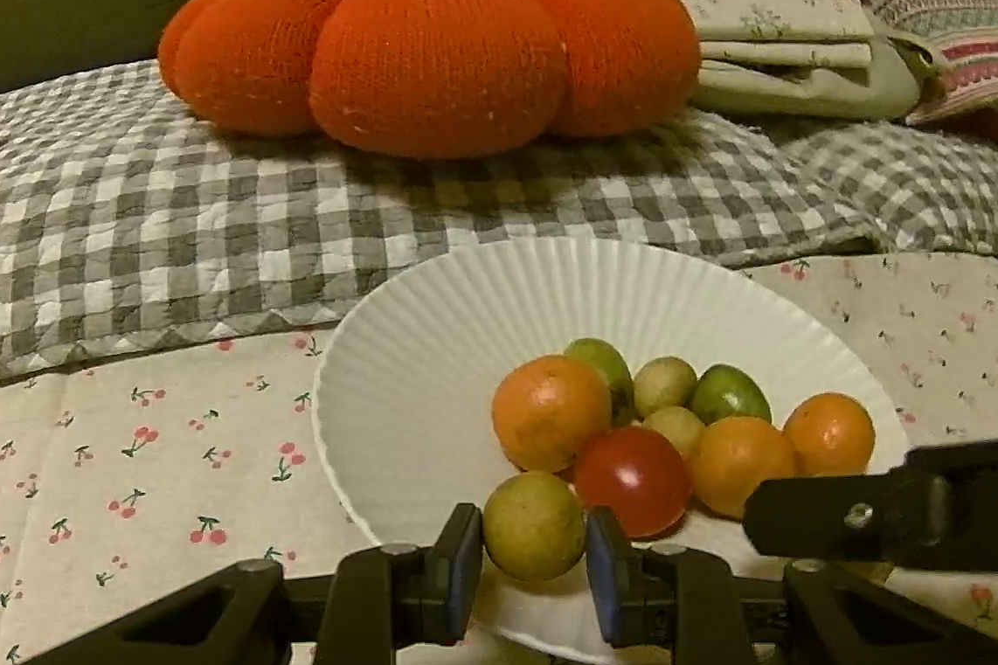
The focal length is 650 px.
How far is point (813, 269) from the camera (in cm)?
33.9
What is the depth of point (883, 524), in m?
0.10
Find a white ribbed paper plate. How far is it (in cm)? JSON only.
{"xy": [457, 340], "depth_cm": 25.0}
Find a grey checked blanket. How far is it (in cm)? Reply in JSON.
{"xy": [107, 235], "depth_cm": 26.4}
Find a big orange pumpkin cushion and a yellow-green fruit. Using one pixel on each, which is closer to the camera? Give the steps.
Big orange pumpkin cushion: pixel (431, 43), depth: about 26.8 cm
Yellow-green fruit: pixel (533, 525), depth: about 13.8 cm
Comparison: 13.8 < 26.8
Closer to the camera: yellow-green fruit
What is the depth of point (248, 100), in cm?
28.3
